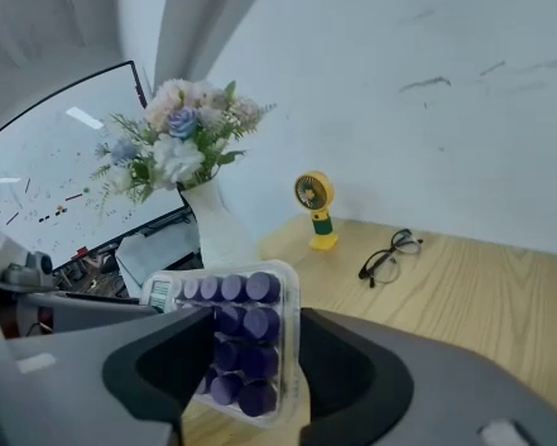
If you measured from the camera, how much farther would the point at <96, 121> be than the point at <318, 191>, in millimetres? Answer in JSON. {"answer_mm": 275}
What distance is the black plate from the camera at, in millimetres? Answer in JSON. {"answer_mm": null}
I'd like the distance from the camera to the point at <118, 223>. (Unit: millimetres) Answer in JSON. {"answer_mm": 758}
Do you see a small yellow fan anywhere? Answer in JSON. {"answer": true}
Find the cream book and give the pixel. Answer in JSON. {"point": null}
